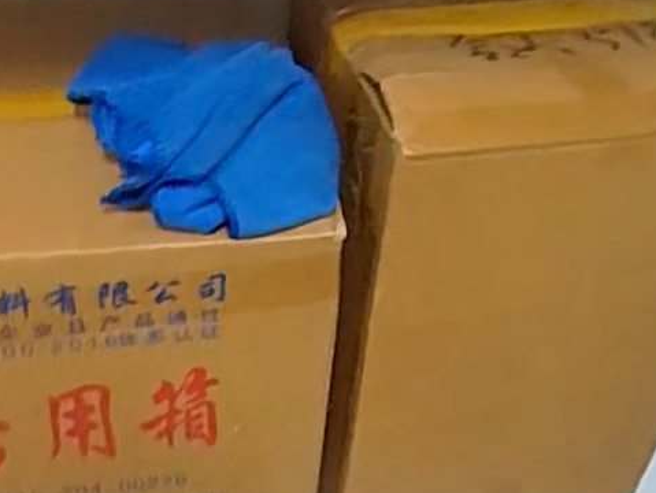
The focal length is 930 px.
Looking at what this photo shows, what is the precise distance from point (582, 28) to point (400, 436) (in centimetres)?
37.5

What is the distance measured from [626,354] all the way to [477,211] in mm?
233

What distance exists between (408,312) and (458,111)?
0.592 ft

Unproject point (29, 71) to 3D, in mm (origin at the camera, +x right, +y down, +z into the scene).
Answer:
(-285, -167, 871)

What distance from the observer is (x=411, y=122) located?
2.039 ft

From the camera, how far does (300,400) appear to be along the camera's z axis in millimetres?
750

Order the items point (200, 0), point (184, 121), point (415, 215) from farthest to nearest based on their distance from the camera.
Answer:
point (200, 0)
point (415, 215)
point (184, 121)

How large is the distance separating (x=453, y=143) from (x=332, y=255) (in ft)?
0.372

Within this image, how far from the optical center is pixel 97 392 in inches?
27.14

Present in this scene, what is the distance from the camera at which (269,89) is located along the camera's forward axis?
0.630 m

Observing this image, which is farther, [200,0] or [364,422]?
[200,0]

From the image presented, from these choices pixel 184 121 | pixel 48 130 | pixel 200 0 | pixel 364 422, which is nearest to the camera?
pixel 184 121

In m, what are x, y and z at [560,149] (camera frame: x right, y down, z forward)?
(0.155, -0.065, 0.636)

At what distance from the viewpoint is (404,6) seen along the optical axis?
0.749 m

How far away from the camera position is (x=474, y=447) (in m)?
0.848

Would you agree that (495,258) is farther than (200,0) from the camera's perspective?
No

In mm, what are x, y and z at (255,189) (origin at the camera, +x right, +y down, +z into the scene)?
(-48, -38, 615)

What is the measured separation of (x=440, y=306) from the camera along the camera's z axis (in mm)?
739

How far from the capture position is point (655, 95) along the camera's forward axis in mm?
668

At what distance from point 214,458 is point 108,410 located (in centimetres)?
11.0

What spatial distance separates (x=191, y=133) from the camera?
0.590 m

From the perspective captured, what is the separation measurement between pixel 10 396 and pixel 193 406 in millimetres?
140
